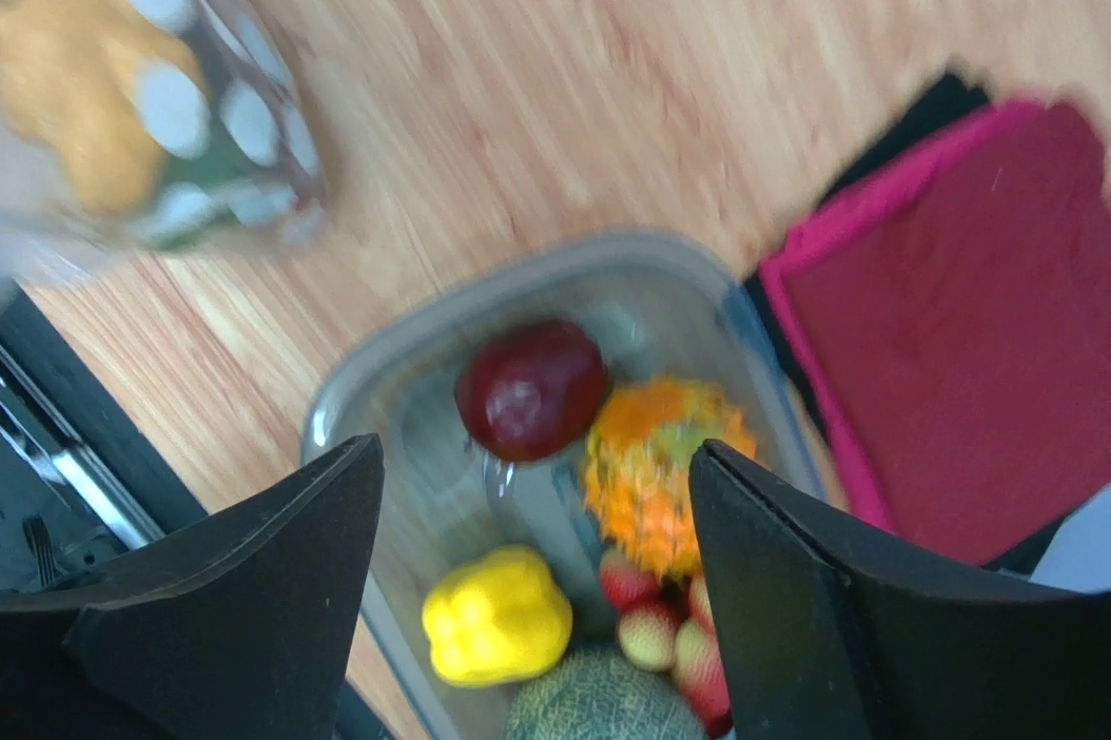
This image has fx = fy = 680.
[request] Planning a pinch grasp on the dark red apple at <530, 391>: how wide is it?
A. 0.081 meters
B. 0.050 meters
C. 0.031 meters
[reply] A
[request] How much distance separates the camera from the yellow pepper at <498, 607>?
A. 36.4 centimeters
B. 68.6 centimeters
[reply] A
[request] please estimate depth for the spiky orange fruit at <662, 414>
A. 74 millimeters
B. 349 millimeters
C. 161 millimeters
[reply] B
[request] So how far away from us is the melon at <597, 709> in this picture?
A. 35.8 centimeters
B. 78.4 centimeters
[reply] A
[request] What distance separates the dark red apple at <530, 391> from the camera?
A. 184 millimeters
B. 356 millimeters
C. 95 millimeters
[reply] B
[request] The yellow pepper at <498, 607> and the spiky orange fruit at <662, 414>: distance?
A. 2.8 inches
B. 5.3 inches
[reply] B
